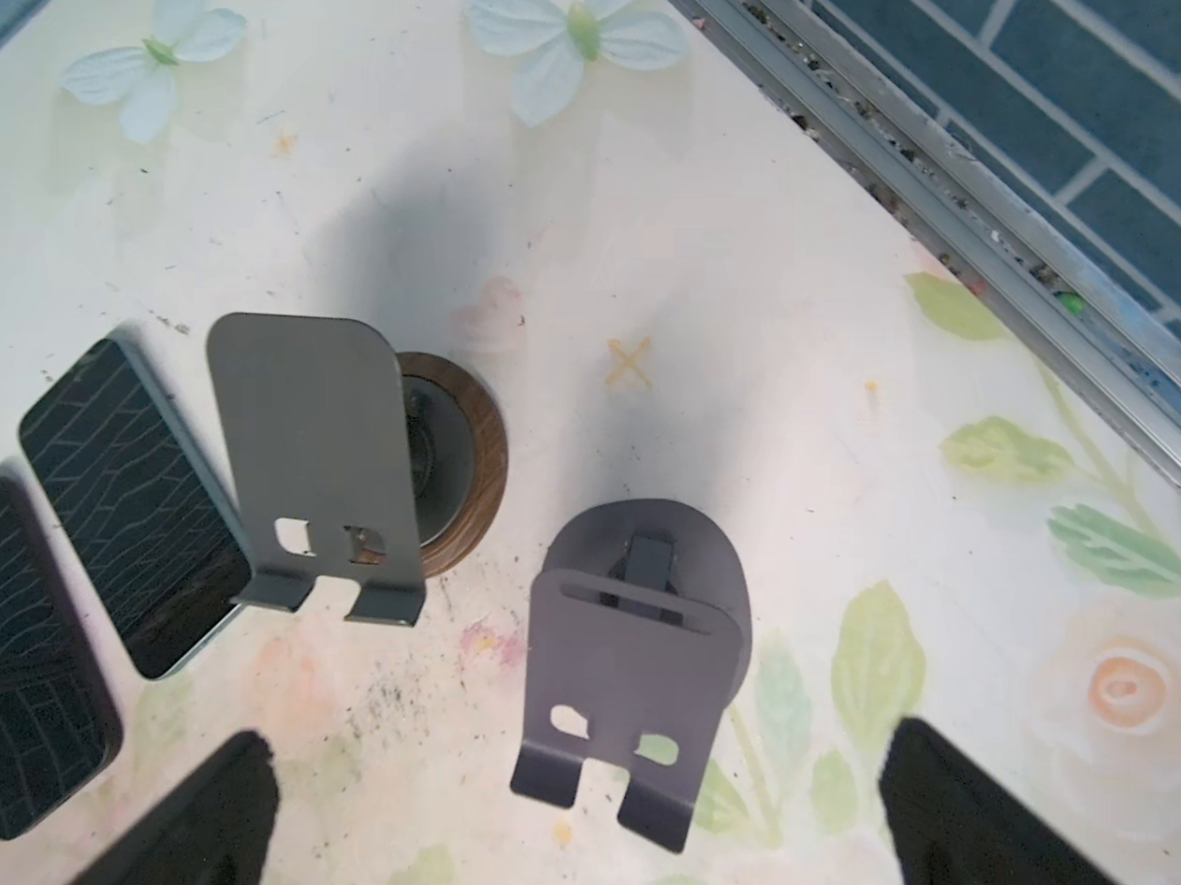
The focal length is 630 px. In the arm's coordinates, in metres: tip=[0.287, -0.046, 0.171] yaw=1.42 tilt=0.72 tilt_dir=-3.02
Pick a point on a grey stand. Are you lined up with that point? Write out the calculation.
Grey stand: pixel (638, 598)
Going straight down, the gripper lands at: (634, 657)
Offset right in the image: about 0.002 m
Offset up in the image: about 0.015 m
Image right, in the arm's axes = (cos(yaw), sin(yaw)) = (cos(1.42), sin(1.42)) = (0.150, 0.989)
Image up, in the arm's axes = (-sin(yaw), cos(yaw)) = (-0.989, 0.150)
Move = offset right * image right + offset up * image up = 0.002 * (0.150, 0.989) + 0.015 * (-0.989, 0.150) = (-0.015, 0.004) m
Goal = tip + move = (0.287, -0.046) + (-0.015, 0.004) = (0.272, -0.042) m
Length of the move = sqrt((-0.015)^2 + 0.004^2) = 0.016 m
Lined up (within 0.02 m)? 0.016 < 0.02, so yes
